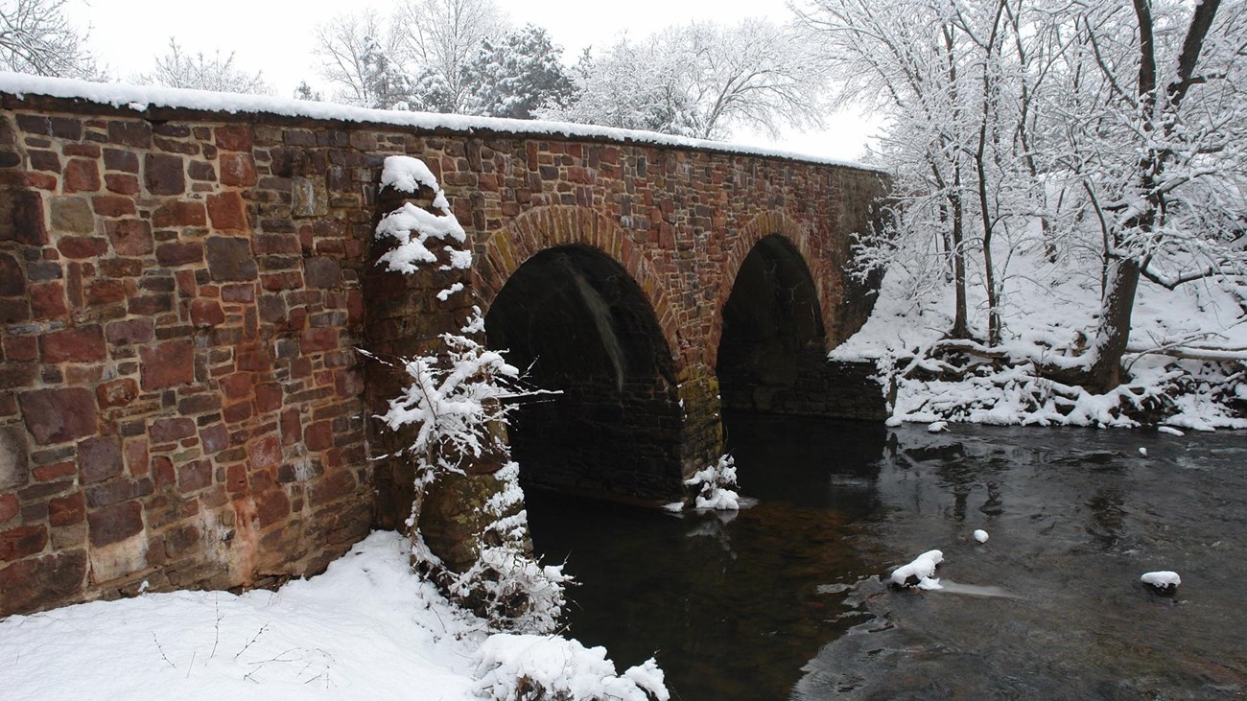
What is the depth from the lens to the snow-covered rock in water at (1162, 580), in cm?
715.6
